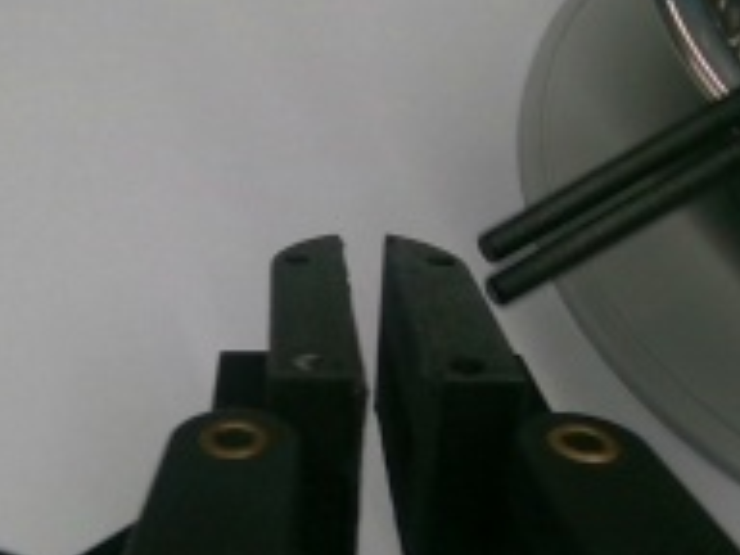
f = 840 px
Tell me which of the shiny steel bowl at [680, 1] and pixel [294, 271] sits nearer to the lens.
Pixel [294, 271].
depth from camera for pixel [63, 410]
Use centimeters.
15.3 centimetres.
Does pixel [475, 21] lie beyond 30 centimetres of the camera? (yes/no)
No.
